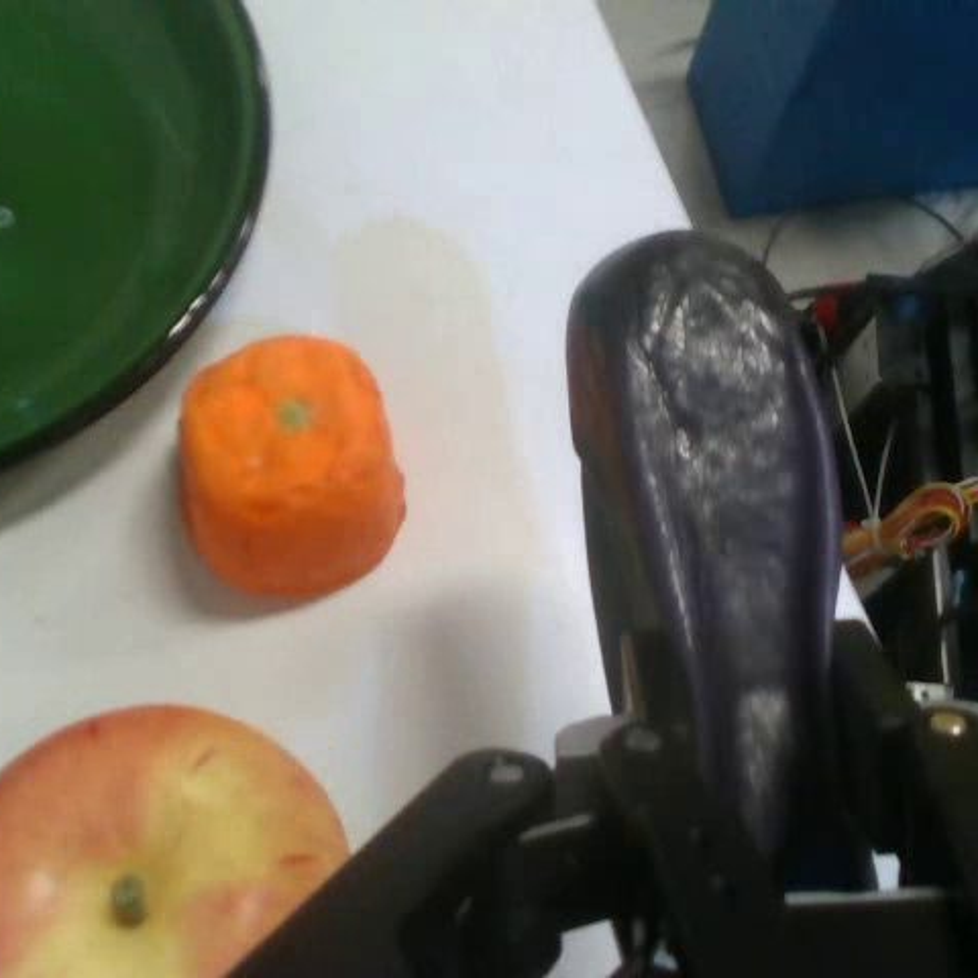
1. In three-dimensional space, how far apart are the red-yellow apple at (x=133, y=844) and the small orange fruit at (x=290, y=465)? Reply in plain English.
The estimated distance from the small orange fruit at (x=290, y=465) to the red-yellow apple at (x=133, y=844) is 93 mm.
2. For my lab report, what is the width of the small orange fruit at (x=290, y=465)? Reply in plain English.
Edge to edge, the small orange fruit at (x=290, y=465) spans 52 mm.
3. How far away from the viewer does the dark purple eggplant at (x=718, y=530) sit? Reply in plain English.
The picture puts the dark purple eggplant at (x=718, y=530) at a depth of 174 mm.
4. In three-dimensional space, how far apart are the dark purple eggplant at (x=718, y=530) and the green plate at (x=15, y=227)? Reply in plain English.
The distance of the dark purple eggplant at (x=718, y=530) from the green plate at (x=15, y=227) is about 260 mm.
